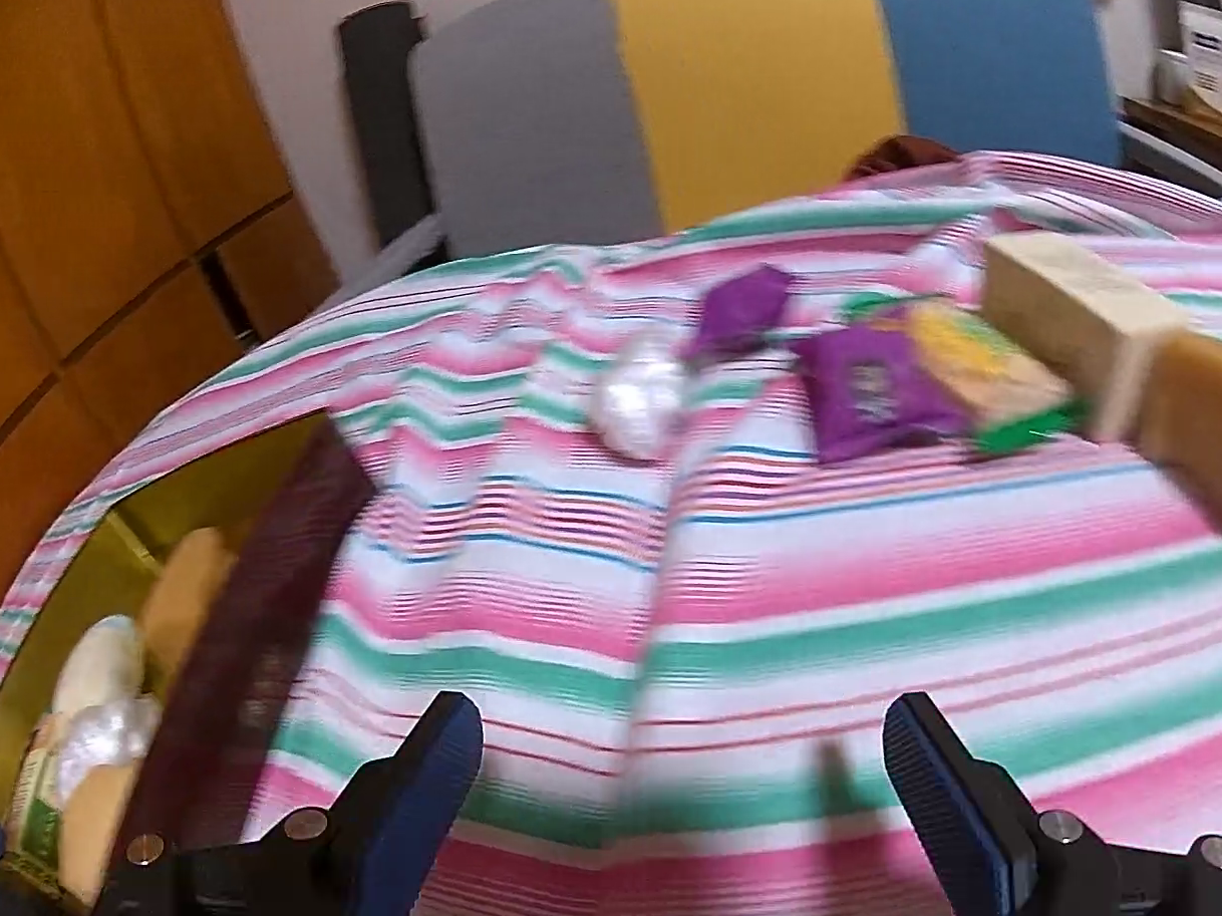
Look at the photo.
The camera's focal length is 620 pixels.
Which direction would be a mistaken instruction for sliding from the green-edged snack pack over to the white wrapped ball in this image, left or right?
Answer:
right
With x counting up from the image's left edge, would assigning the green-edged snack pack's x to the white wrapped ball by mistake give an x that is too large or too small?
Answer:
too large
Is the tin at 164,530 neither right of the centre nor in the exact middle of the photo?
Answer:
yes
